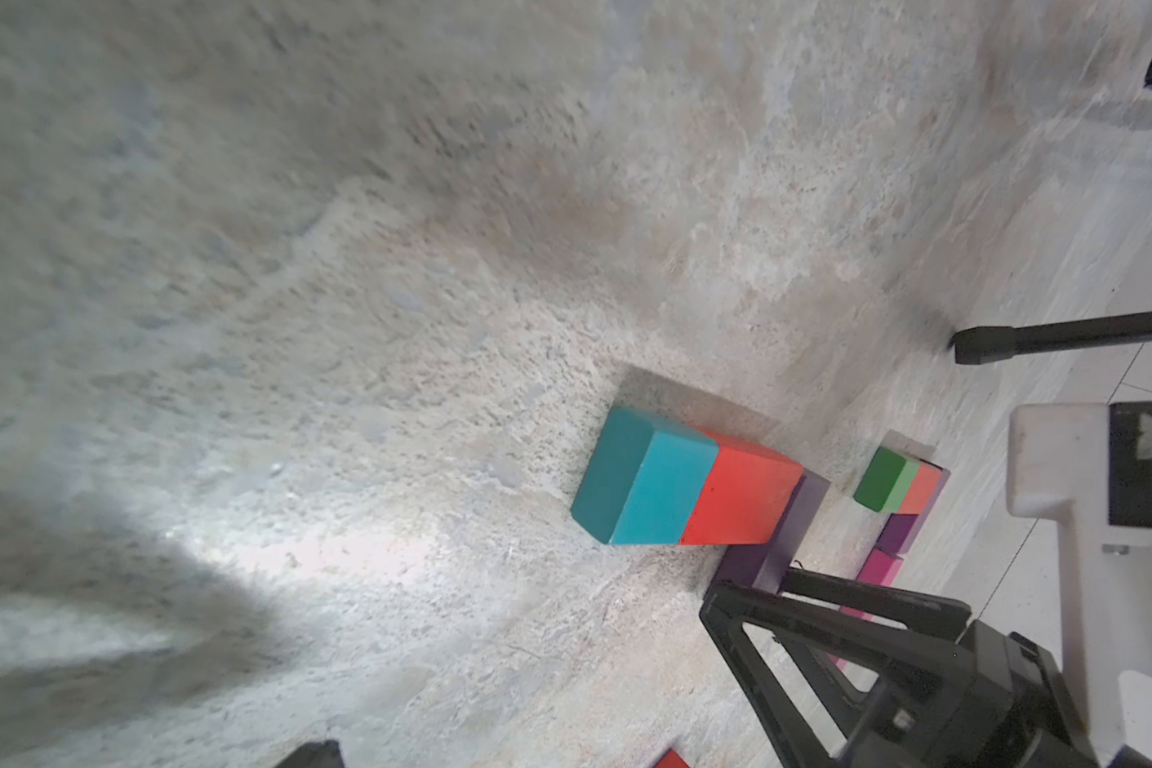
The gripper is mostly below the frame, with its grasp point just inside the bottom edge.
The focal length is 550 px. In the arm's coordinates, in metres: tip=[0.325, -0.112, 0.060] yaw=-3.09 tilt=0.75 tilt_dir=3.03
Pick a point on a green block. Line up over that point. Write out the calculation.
Green block: pixel (886, 477)
Where the gripper would land: (461, 602)
Error right in the picture ≈ 0.224 m
Error up in the picture ≈ -0.069 m (as if seen from straight overhead; perspective puts the point's pixel above the landing spot)
Picture right, in the arm's axes = (cos(yaw), sin(yaw)) = (cos(-3.09), sin(-3.09)) = (-0.999, -0.052)
Picture up, in the arm's axes = (-sin(yaw), cos(yaw)) = (0.052, -0.999)
Move = error right · picture right + error up · picture up = 0.224 · (-0.999, -0.052) + (-0.069) · (0.052, -0.999) = (-0.227, 0.057) m
New position = tip + move = (0.325, -0.112) + (-0.227, 0.057) = (0.098, -0.055) m
Distance to move = √((-0.227)² + 0.057²) = 0.234 m
Lined up already (within 0.02 m)? 0.234 ≥ 0.02, so no
